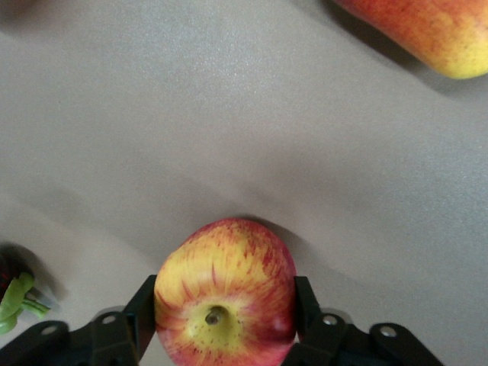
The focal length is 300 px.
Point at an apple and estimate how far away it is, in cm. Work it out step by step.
Pixel: (224, 287)
Endpoints: (154, 292), (294, 292)
Size in pixels = 294 - 154 = 140 px
Physical size ≈ 6.3 cm
Distance = focal length × physical size / size in pixels = 300 × 6.3 / 140 = 13.5 cm
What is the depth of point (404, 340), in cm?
9.9
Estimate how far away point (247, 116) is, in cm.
16.4
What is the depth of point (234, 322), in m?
0.127
